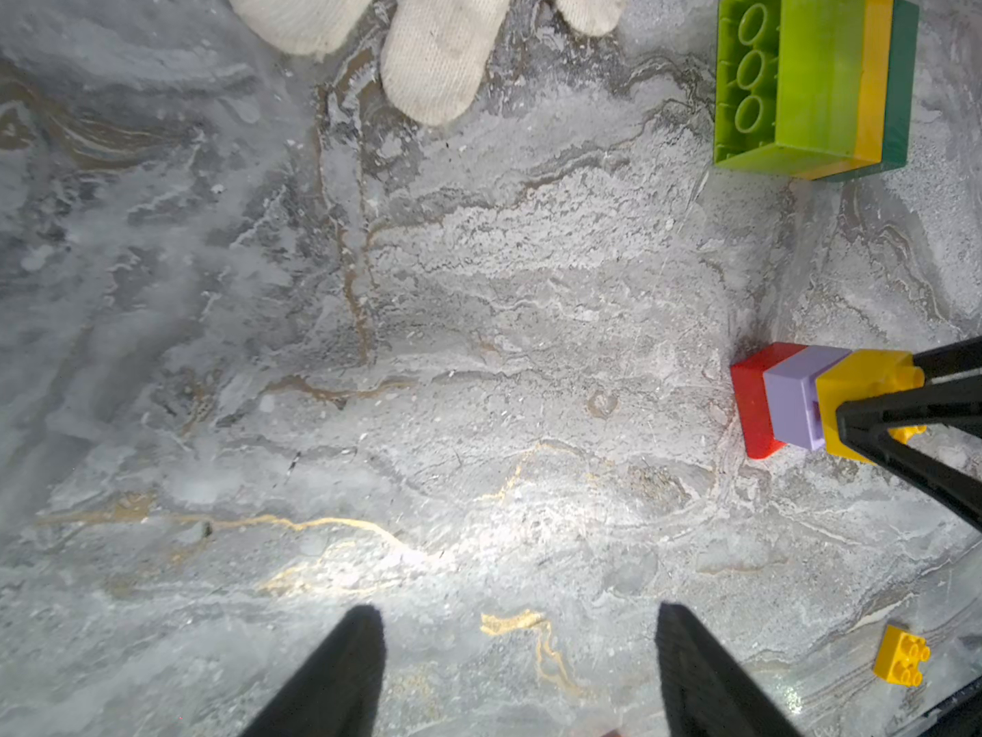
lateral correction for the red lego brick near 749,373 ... right
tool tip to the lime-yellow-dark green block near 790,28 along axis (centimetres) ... 15.1
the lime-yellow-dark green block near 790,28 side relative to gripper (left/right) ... right
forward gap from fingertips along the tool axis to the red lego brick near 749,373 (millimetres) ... 129
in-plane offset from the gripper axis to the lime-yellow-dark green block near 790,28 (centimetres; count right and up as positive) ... 10.3, 11.9
